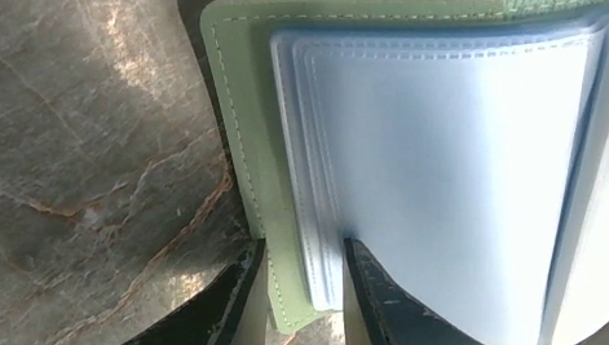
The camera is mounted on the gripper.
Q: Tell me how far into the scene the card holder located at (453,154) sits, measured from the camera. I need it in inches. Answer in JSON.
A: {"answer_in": 4.6}
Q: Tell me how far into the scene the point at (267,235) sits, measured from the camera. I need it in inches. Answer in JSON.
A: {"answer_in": 5.9}
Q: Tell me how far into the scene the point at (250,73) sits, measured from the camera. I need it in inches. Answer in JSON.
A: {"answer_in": 5.0}
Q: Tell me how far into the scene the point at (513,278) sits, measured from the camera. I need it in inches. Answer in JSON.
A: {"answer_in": 5.2}
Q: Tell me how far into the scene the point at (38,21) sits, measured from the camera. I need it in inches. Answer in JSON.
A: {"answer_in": 3.9}
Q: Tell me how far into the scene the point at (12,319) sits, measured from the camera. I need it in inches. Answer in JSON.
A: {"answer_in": 4.7}
